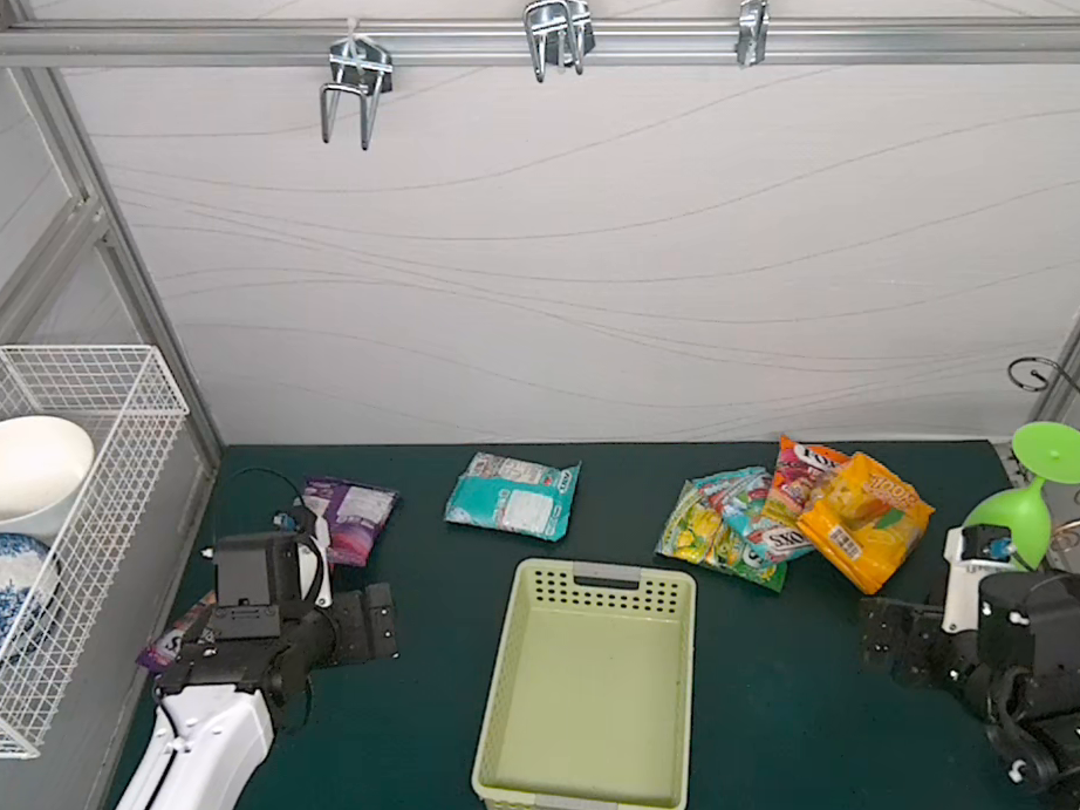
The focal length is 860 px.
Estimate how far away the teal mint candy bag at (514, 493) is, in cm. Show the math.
Physical size ≈ 17.1 cm
Opposite edges: (454, 483), (574, 503)
Size in the image = √((574 − 454)² + (503 − 483)²) = 122 px
Depth = focal length × physical size ÷ size in the image = 860 × 17.1 ÷ 122 = 120.5 cm
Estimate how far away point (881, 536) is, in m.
1.066
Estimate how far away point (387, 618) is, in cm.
78.1
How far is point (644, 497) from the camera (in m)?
1.176
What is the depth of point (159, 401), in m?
0.781
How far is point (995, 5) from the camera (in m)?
0.829
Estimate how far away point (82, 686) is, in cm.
63.5
